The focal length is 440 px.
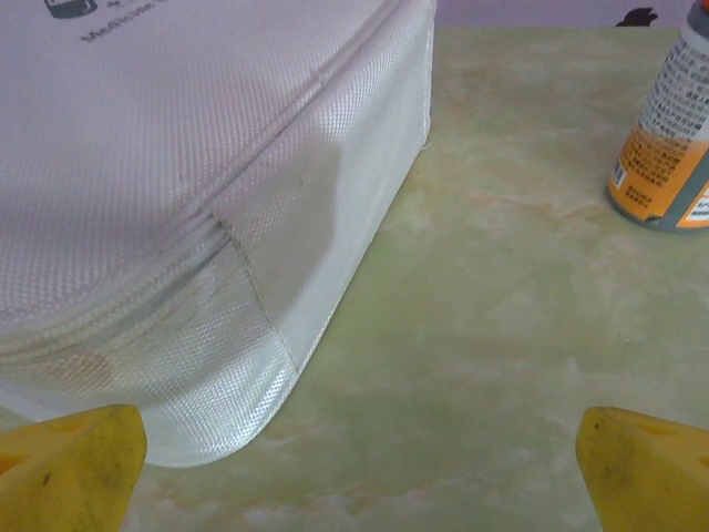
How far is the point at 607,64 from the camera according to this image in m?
0.309

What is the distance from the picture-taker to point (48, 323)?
0.287ft

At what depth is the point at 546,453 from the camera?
0.148 m

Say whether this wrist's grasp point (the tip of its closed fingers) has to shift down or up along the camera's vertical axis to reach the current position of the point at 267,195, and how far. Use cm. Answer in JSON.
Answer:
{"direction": "up", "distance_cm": 4.9}

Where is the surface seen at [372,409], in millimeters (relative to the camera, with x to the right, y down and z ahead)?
(7, 54, 164)

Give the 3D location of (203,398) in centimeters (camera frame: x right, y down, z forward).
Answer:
(-4.7, 4.1, 13.3)

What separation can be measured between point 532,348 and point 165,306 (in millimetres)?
138

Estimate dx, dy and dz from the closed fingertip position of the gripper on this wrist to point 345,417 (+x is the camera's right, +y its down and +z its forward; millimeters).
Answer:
(-5, 27, 68)

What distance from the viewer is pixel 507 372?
16.8cm

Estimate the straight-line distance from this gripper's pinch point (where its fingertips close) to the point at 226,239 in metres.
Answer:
0.052

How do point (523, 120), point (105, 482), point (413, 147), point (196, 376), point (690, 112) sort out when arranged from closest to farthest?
point (105, 482)
point (196, 376)
point (690, 112)
point (413, 147)
point (523, 120)

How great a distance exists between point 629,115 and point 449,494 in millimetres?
253

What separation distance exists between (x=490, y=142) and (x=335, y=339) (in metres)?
0.159

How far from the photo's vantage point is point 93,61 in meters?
0.152

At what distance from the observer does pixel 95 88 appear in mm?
140

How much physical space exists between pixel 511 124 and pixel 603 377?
0.556 feet

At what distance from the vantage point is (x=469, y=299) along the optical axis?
191mm

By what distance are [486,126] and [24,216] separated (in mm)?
246

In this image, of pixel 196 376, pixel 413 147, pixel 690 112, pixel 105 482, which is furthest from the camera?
pixel 413 147

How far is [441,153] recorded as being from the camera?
0.258 meters

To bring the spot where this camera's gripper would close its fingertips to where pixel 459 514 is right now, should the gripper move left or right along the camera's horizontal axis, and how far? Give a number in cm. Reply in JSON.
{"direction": "right", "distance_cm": 3.3}

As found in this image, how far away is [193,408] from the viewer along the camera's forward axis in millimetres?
133

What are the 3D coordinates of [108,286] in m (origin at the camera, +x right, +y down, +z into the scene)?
(-0.052, 0.004, 0.092)

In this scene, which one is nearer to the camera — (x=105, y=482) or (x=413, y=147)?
(x=105, y=482)

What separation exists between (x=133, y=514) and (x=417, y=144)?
21.4cm

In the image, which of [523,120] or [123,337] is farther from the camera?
[523,120]

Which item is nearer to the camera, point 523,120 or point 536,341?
point 536,341
